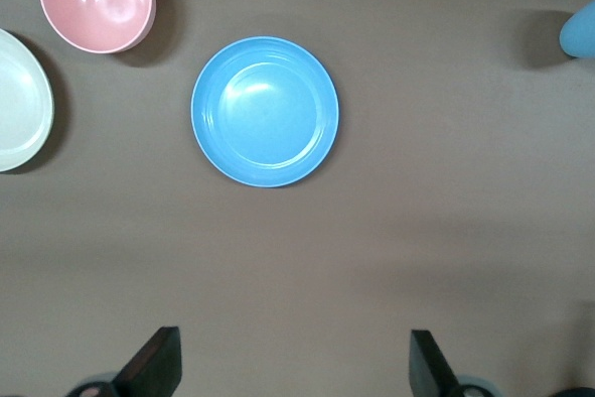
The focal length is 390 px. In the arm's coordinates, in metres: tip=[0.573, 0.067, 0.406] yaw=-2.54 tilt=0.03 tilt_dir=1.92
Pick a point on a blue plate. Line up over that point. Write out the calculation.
Blue plate: at (266, 111)
Going straight down, the gripper lands at: (316, 197)
Offset right in the picture ≈ -0.069 m
Offset up in the picture ≈ 0.121 m
Picture right, in the arm's axes = (cos(yaw), sin(yaw)) = (cos(-2.54), sin(-2.54)) = (-0.824, -0.566)
Picture up, in the arm's axes = (-sin(yaw), cos(yaw)) = (0.566, -0.824)
Move = offset right × picture right + offset up × picture up = -0.069 × (-0.824, -0.566) + 0.121 × (0.566, -0.824) = (0.125, -0.061) m
Target = tip + move = (0.573, 0.067) + (0.125, -0.061) = (0.698, 0.006) m
Length of the move = √(0.125² + (-0.061)²) = 0.139 m
Lined up before moving (within 0.02 m)? 0.139 ≥ 0.02, so no
